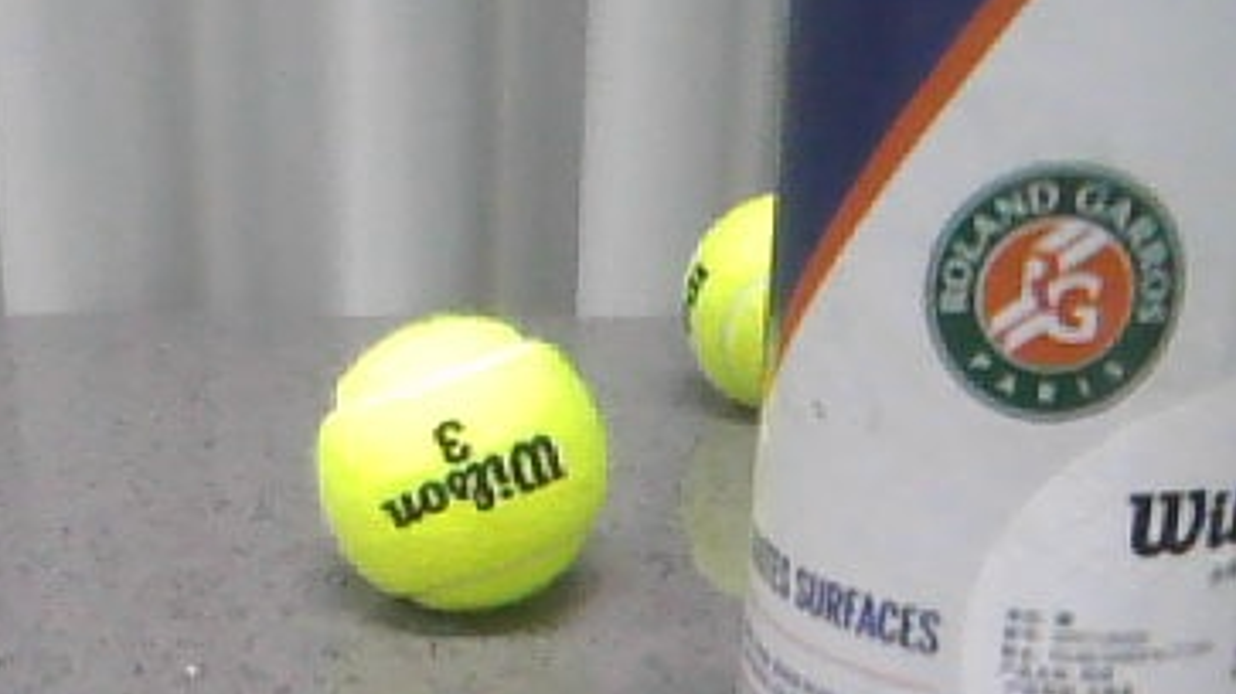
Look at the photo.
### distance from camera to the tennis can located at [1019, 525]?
210 mm

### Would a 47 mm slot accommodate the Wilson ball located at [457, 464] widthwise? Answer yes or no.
No

